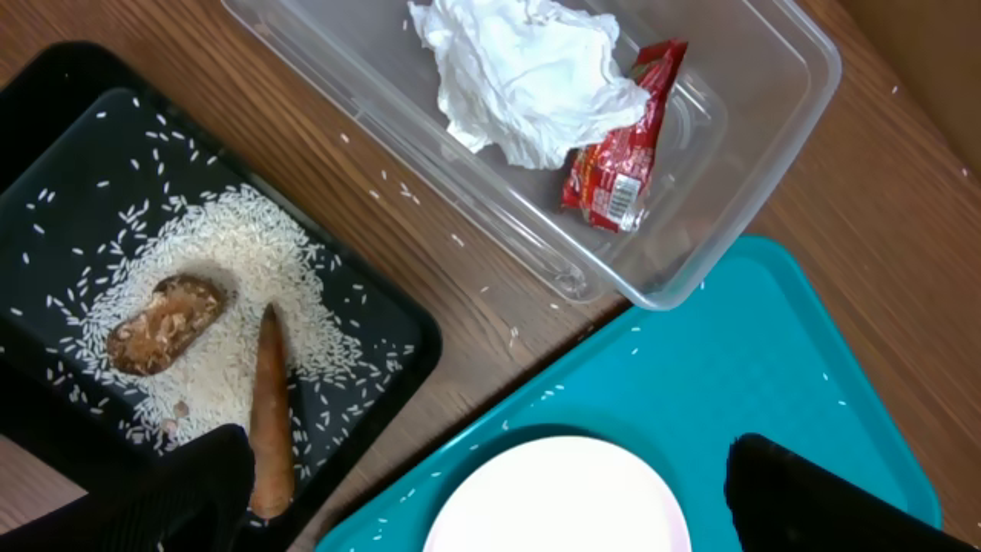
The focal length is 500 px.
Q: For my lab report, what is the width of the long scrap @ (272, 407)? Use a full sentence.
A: A grasp on the long scrap @ (272, 407) requires a jaw opening of about 2.2cm.
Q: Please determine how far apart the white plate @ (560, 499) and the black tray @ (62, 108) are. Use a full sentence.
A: From the white plate @ (560, 499) to the black tray @ (62, 108) it is 39.2cm.
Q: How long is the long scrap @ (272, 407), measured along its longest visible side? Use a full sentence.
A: Along its longest axis, the long scrap @ (272, 407) measures 12.6cm.
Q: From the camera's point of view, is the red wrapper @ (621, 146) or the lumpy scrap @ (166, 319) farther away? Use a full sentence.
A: Between the lumpy scrap @ (166, 319) and the red wrapper @ (621, 146), the one lying at greater depth is the red wrapper.
